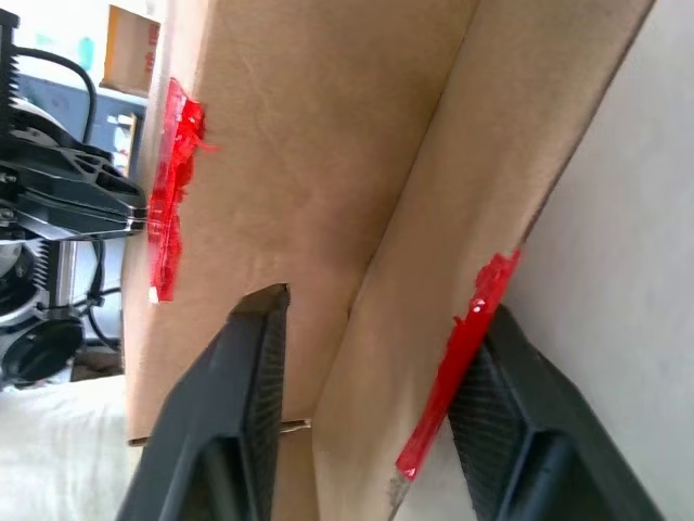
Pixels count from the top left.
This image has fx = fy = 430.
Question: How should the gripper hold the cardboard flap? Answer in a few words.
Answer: Gently, without crushing or tearing it.

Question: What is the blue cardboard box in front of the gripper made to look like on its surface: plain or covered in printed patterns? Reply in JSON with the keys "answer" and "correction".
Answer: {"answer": "mostly plain", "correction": "the cardboard box is brown, not blue"}

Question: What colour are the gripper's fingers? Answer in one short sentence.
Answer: The gripper's fingers are black.

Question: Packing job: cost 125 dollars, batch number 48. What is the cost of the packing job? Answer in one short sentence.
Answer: The packing job costs 125 dollars.

Question: Say whether the red tape strip @ (460, 346) is located less than 10 centimetres from the camera that shot this. Yes or no?
Answer: Yes.

Question: depth from camera for point (389, 415)
Answer: 9 centimetres.

